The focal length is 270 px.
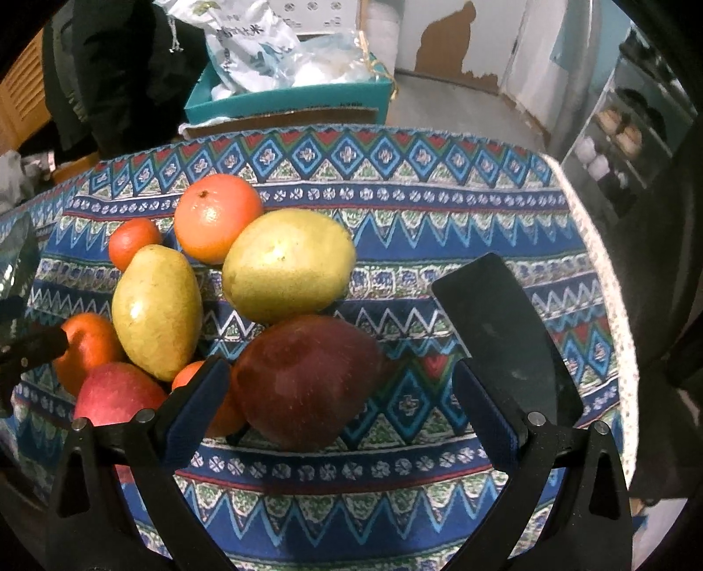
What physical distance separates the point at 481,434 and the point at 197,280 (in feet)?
0.664

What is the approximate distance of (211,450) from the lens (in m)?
0.133

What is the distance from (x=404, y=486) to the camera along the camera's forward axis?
0.415ft

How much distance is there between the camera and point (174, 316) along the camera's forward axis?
12.6 cm

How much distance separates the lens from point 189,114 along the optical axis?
32.9 cm

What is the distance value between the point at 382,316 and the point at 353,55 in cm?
42.7

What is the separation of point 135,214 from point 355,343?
0.246 metres

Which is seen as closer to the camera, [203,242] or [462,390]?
[462,390]

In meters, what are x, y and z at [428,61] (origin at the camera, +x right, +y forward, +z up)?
(0.494, 1.075, 1.243)

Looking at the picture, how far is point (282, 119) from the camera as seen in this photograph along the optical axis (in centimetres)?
38.0

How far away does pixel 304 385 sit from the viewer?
0.323ft

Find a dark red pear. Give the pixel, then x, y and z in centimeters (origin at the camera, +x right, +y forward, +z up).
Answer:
(307, 380), at (-1.2, 9.9, -3.7)

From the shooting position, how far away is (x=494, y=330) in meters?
0.166

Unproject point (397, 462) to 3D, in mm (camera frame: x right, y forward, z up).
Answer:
(35, 136, -108)

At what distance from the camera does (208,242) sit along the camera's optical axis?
0.157 m

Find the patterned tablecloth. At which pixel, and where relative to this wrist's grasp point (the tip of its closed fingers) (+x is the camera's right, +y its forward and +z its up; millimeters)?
(439, 228), offset (81, 82, 83)

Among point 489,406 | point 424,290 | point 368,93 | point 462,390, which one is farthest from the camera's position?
point 368,93

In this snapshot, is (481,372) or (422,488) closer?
(481,372)

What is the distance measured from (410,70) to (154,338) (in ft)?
5.510
